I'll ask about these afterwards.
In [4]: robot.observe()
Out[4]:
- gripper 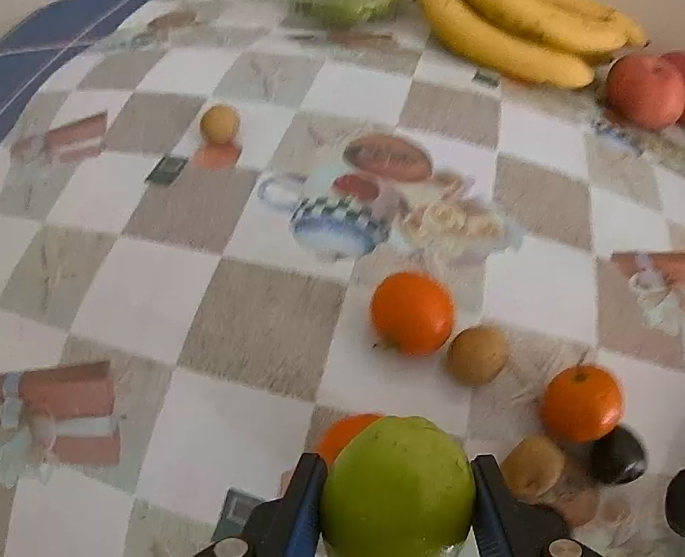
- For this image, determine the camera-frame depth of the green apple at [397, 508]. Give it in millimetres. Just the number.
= 86
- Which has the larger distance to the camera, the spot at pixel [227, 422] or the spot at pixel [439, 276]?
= spot at pixel [439, 276]
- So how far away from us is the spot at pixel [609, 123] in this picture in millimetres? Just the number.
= 302
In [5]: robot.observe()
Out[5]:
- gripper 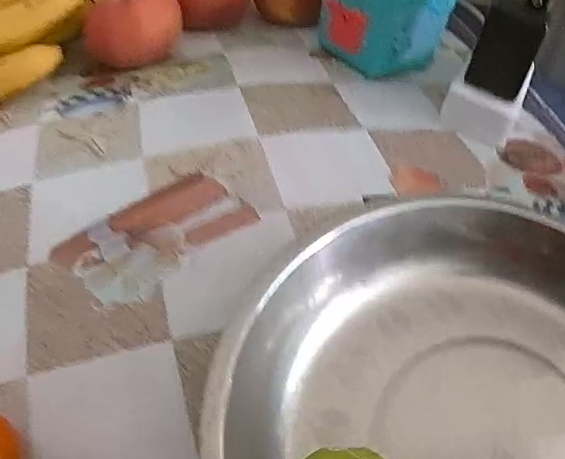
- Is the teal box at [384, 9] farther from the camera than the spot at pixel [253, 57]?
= No
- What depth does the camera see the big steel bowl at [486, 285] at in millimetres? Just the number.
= 223
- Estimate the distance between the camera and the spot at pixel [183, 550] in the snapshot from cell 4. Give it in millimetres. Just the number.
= 144
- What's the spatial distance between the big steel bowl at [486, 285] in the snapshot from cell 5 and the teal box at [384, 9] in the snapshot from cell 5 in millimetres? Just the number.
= 200
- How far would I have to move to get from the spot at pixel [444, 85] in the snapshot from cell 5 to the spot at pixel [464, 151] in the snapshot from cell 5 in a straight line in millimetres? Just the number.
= 86
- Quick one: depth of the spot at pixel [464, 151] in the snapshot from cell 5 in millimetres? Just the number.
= 302
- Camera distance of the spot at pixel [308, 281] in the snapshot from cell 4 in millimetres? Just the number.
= 212
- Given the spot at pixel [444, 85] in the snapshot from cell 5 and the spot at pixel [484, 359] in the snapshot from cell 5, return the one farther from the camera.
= spot at pixel [444, 85] in the snapshot from cell 5
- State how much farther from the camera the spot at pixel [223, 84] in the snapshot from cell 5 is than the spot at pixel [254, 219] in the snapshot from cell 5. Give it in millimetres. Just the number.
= 84
